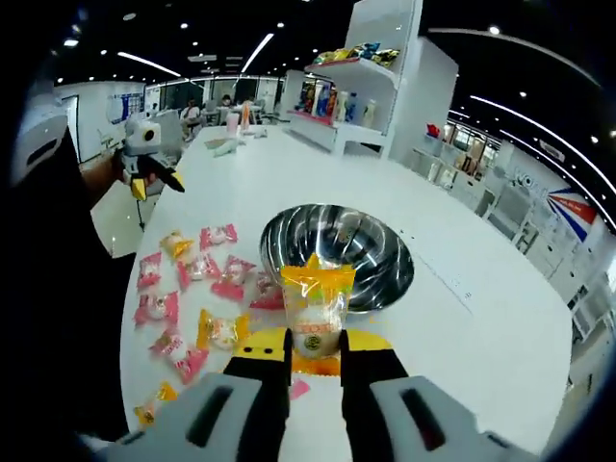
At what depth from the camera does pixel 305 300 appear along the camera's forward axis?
102mm

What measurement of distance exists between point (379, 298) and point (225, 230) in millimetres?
295

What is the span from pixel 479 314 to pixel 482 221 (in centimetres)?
62.0

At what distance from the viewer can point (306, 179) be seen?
2.138 feet

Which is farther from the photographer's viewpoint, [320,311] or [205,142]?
[205,142]

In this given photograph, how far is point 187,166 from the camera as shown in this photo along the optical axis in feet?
2.079

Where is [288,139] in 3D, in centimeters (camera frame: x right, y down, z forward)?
(-18.1, -59.4, 119.1)

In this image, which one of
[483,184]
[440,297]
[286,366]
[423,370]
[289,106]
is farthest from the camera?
[289,106]

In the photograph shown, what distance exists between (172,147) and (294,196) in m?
1.711

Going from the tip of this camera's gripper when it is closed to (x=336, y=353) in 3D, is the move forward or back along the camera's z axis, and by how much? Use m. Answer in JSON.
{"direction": "back", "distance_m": 0.031}

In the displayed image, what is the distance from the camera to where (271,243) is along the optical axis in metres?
0.248

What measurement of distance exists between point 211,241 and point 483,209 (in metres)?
2.422

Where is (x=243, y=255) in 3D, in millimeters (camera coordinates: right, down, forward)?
(-125, 40, 332)

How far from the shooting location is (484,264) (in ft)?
1.392

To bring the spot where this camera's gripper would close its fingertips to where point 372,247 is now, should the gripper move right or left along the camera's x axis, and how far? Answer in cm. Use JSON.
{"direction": "right", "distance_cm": 7.0}

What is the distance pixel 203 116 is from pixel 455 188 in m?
6.470

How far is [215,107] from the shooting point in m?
5.176

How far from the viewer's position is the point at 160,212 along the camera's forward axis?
15.24 inches

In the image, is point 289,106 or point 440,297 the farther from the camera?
point 289,106

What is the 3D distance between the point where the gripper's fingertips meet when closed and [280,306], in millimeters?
142

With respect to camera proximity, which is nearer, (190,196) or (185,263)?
(185,263)

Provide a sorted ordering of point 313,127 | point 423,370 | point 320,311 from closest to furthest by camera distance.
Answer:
point 320,311, point 423,370, point 313,127

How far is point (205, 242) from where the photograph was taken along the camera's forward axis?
0.326 m

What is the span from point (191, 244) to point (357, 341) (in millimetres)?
350

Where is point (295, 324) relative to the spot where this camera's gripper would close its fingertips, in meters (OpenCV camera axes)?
(-0.022, -0.006, -0.027)

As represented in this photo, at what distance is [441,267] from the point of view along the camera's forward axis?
15.34 inches

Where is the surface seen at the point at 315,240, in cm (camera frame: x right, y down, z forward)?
(-0.2, 1.2, 31.0)
